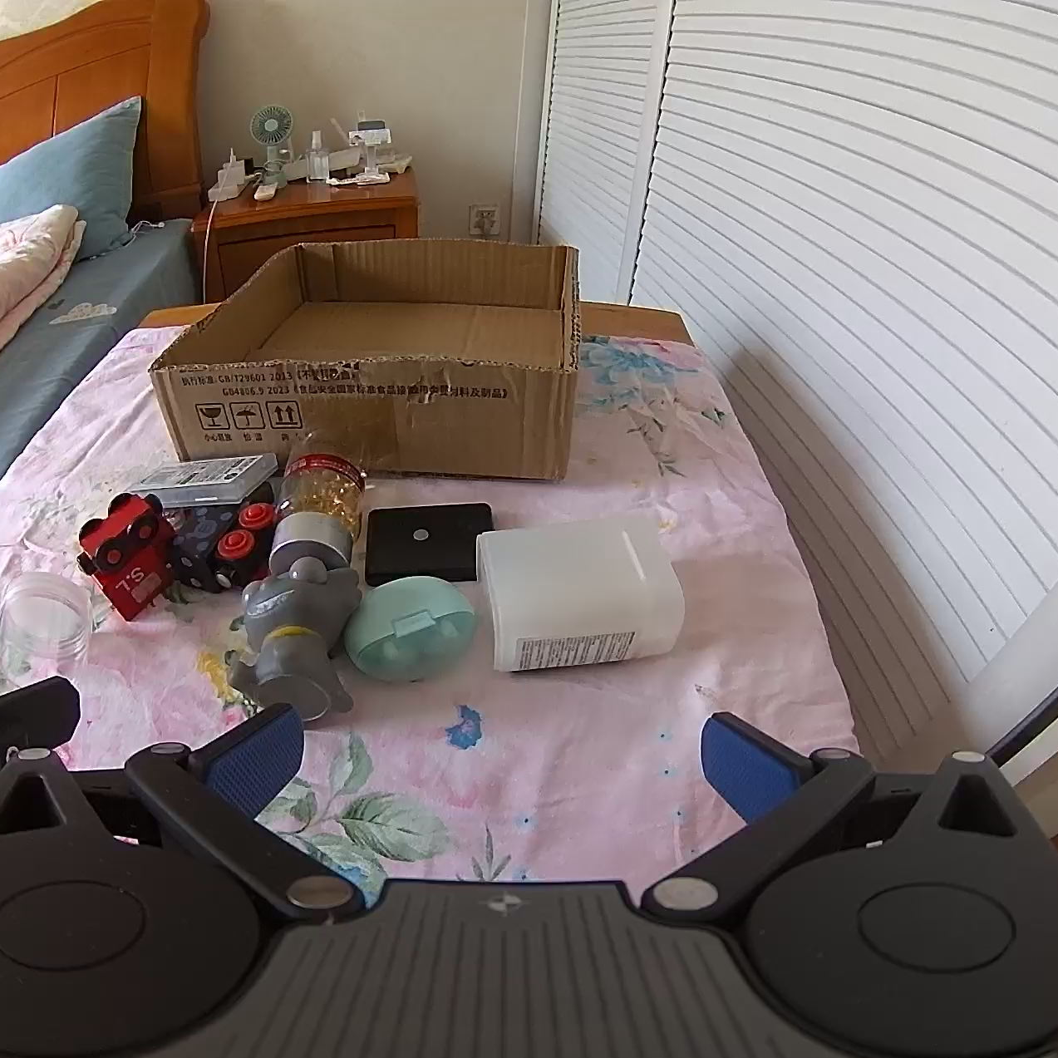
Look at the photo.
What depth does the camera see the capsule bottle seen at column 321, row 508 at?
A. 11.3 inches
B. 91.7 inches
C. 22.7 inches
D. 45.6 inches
A.
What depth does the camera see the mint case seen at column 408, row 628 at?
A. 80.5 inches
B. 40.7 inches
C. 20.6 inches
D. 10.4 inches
D.
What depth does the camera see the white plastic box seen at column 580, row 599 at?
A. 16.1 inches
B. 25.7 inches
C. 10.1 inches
C.
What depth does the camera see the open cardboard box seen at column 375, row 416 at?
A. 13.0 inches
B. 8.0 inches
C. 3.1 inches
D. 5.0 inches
A.
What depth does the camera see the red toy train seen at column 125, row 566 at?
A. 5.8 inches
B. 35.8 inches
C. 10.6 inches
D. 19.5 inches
C.
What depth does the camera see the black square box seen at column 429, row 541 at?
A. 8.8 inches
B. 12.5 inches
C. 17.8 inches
B.
